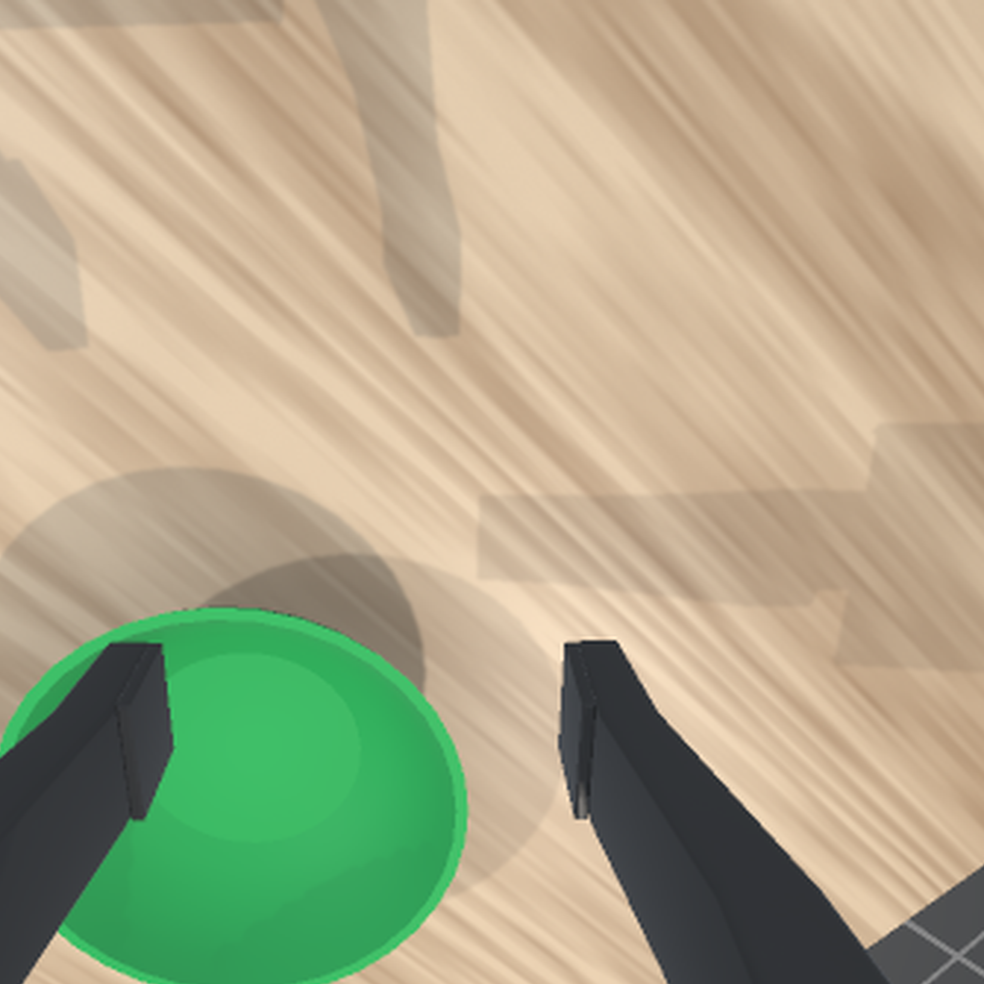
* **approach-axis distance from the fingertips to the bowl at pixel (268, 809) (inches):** 3
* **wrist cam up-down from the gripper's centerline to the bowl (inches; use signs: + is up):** -3
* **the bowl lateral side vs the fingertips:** left
